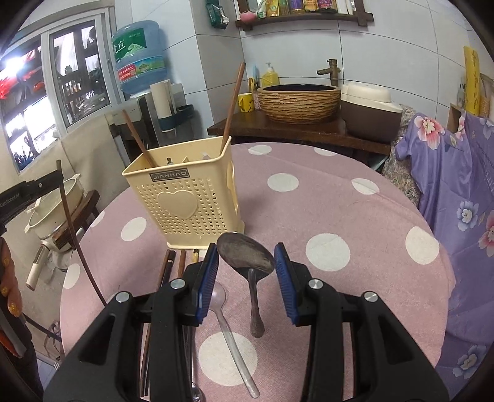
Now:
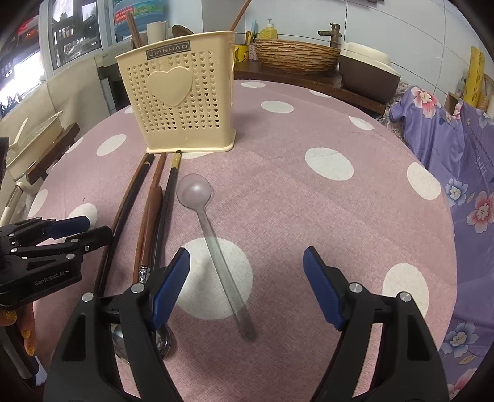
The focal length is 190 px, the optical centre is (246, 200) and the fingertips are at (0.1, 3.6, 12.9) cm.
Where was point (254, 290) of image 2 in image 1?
[258, 368]
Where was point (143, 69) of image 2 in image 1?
[151, 188]
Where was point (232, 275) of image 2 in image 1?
[243, 359]
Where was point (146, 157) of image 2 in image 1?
[168, 254]
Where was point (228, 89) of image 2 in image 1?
[230, 201]
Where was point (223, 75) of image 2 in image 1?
[223, 193]
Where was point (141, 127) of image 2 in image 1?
[159, 229]
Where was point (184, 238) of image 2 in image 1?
[207, 333]
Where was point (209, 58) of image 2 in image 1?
[208, 183]
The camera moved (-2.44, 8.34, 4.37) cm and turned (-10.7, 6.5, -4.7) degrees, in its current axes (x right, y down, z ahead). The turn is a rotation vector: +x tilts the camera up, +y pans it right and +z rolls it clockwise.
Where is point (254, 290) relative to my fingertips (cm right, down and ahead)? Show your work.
In image 1: (258, 368)
Lens distortion: significant, but it mostly cancels in the depth
Without the rotation = (258, 368) rotated by (10.7, -6.5, 4.7) degrees = (225, 313)
Disparity in x = 225 − 254 = -29 px
Pixels from centre = 225 − 246 = -21 px
Depth = (focal length × move right − pixels from centre × move ahead) / disparity = (190 × (-2.44) − (-21) × 4.37) / (-29) = (-463.6 − (-91.77)) / (-29) = -371.83 / (-29) = 12.8 cm
Right of the camera ≈ 0.6 cm
Down from the camera ≈ 6.6 cm
Offset = (right, down, depth) − fingertips = (0.6, 6.6, 12.8) − (0.1, 3.6, 12.9) = (0.5, 3.0, -0.1) cm
Between the fingers? no
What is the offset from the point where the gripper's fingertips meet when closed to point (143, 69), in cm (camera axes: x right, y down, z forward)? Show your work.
In image 1: (151, 188)
Lens distortion: too large to triangulate
Depth by eye ≈ 15.2 cm
Right of the camera ≈ -11.6 cm
Down from the camera ≈ -14.7 cm
Offset = (right, down, depth) − fingertips = (-11.6, -14.7, 15.2) − (0.1, 3.6, 12.9) = (-11.7, -18.3, 2.3) cm
Between the fingers? no
